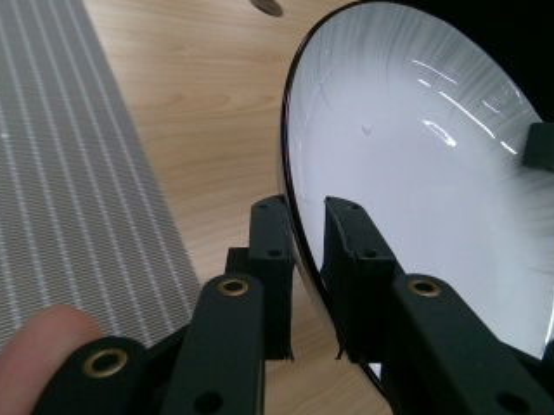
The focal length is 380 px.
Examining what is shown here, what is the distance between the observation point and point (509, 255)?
177 millimetres

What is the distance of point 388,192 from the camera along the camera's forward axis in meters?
0.17

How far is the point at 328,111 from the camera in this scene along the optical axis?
0.543 feet

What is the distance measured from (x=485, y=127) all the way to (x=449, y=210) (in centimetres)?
5.7

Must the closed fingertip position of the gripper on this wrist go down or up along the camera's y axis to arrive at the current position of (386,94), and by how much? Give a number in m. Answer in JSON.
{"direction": "up", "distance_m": 0.063}

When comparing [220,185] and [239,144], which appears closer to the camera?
[220,185]

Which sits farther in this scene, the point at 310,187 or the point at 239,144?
the point at 239,144

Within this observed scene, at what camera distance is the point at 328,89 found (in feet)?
0.55

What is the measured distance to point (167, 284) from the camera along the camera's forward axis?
21.0 centimetres

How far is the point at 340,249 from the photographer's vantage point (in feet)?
0.28

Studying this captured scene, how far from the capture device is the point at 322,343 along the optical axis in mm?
235

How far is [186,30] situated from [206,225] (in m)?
0.21

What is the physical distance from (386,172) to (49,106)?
212mm

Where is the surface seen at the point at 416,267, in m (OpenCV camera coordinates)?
(0.057, 0.025, 0.155)

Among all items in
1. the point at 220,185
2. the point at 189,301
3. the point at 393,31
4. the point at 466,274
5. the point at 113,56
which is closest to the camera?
the point at 466,274

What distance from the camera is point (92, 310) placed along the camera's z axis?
0.18 meters

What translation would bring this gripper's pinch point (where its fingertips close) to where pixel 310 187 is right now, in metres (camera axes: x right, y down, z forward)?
(0.005, -0.015, 0.030)

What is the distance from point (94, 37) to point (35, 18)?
0.04m

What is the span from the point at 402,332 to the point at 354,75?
141 mm

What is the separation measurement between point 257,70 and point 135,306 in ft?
0.86

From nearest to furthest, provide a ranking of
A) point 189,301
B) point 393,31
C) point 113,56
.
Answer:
point 393,31, point 189,301, point 113,56

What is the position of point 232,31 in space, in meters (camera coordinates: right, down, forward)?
(-0.046, -0.184, 0.391)

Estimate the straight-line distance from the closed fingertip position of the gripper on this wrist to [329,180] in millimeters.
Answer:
45

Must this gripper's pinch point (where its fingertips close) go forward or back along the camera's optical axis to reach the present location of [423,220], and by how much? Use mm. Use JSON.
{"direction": "forward", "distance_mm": 55}

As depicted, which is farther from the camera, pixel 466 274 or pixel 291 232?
pixel 466 274

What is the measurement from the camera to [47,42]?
266 mm

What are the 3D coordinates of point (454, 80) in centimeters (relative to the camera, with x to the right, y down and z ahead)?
(9.4, -6.7, 19.9)
